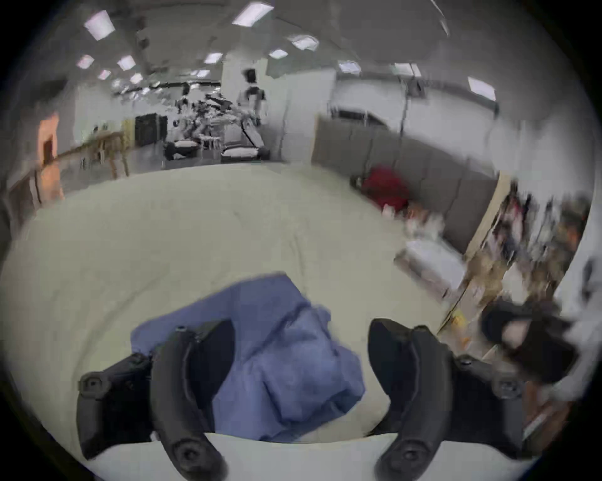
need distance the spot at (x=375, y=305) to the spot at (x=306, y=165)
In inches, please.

42.4 inches

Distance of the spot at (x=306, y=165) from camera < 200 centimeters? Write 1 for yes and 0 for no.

1

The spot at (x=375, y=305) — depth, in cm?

28.5 centimeters

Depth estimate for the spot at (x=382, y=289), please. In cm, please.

32.2 centimeters

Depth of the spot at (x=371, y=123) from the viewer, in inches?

128.7 inches

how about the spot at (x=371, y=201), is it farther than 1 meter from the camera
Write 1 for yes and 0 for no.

0

